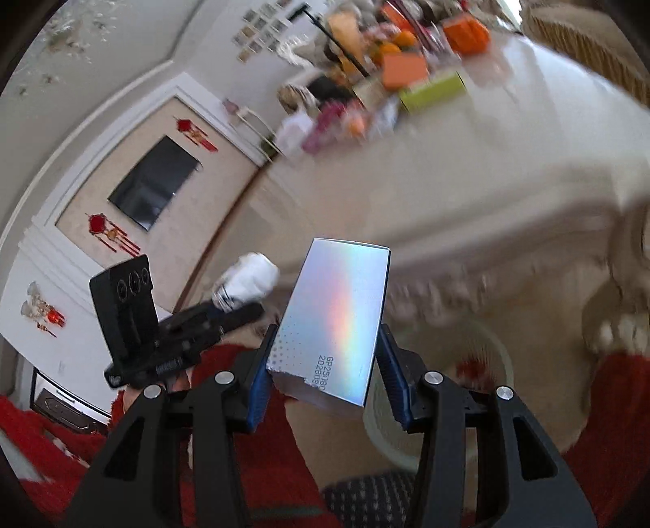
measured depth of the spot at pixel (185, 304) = 2724 millimeters
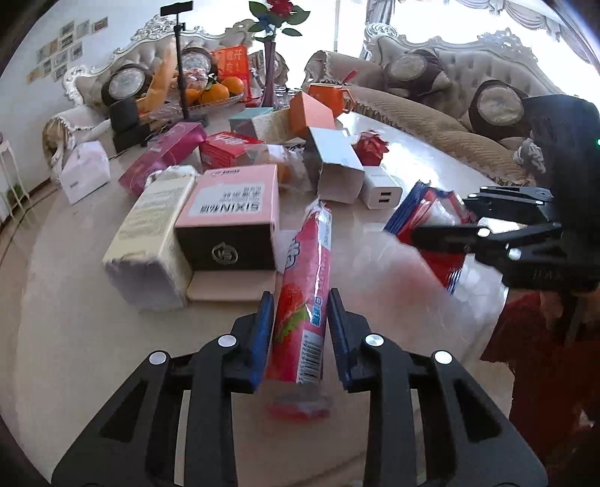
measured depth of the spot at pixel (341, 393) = 104 millimeters
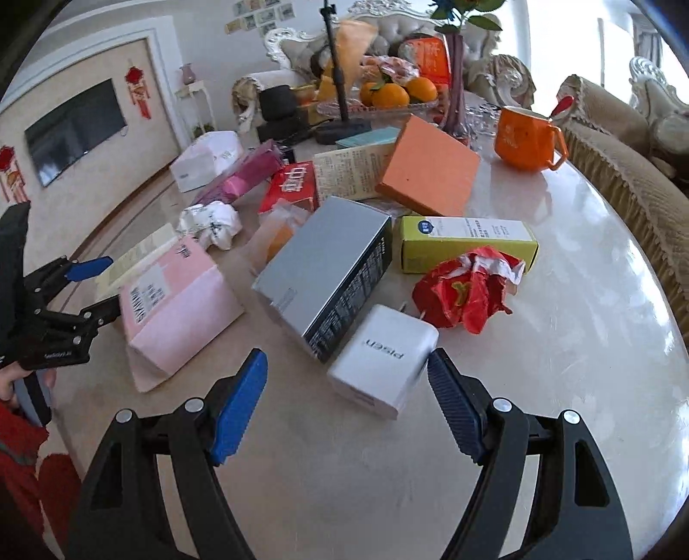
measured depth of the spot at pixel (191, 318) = 135 millimeters
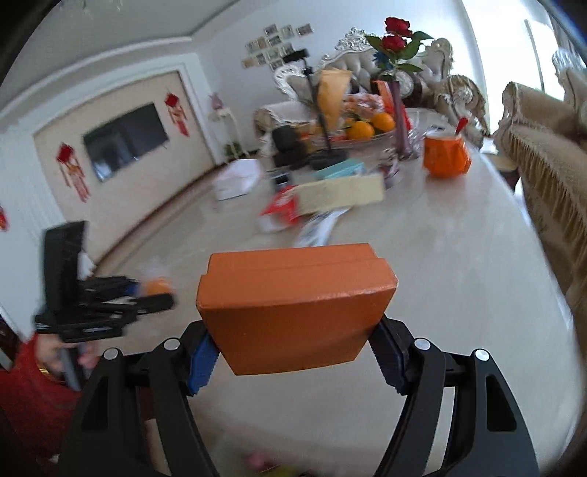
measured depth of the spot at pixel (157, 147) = 2610 millimeters
